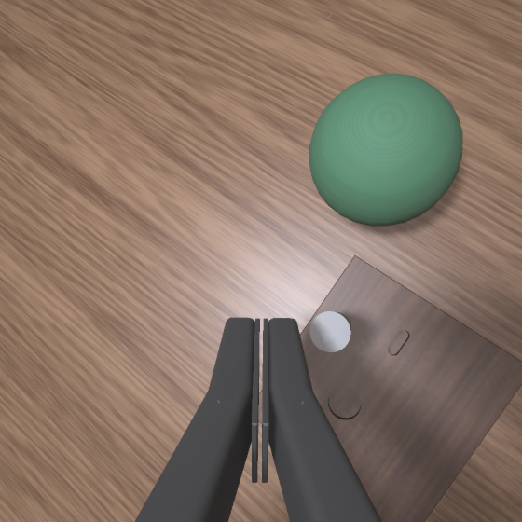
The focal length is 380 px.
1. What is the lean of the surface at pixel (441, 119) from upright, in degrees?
53°
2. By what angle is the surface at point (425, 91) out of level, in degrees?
38°
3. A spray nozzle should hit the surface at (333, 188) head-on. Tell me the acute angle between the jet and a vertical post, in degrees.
63°
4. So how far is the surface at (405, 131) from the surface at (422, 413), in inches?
5.0 in
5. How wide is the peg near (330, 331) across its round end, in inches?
0.6 in
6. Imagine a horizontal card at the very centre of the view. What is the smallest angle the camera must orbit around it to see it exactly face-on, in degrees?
16°
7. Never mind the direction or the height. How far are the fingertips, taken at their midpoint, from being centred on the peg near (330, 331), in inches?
0.8 in
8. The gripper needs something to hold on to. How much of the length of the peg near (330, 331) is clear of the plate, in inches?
2.1 in
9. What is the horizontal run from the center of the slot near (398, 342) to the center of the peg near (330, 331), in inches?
1.2 in
